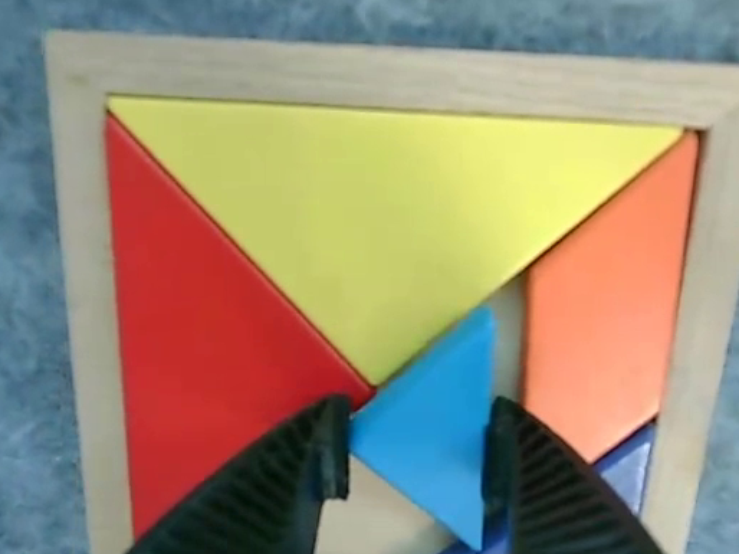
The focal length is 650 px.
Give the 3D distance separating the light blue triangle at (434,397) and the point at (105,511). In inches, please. ~3.0 in
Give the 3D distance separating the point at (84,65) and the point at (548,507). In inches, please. ~4.1 in
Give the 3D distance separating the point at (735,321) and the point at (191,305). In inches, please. ~4.0 in
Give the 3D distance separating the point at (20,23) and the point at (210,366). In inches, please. ~2.7 in
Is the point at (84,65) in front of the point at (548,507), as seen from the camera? No
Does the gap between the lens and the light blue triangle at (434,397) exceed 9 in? No
